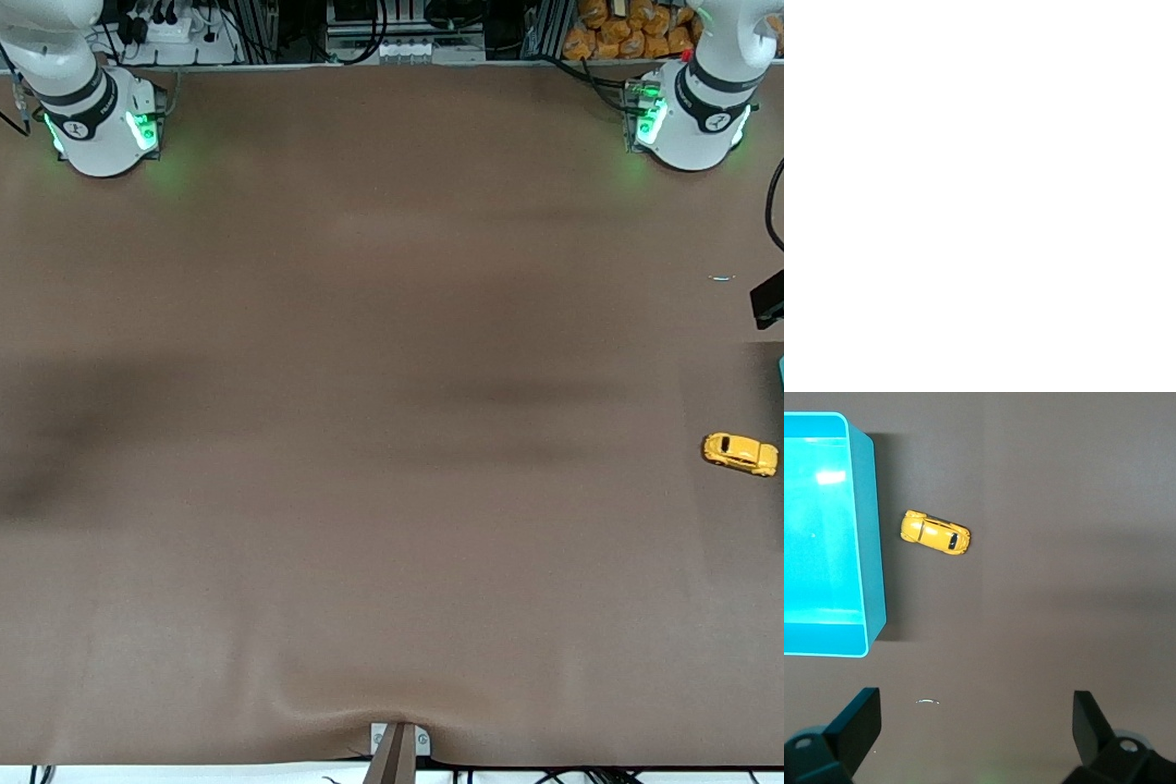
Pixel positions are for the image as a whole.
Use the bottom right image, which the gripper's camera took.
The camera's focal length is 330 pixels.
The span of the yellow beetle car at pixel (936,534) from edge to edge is 45 millimeters.
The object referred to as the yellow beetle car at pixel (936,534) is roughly 107 millimeters long.
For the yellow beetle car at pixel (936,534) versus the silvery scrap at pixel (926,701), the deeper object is the silvery scrap.
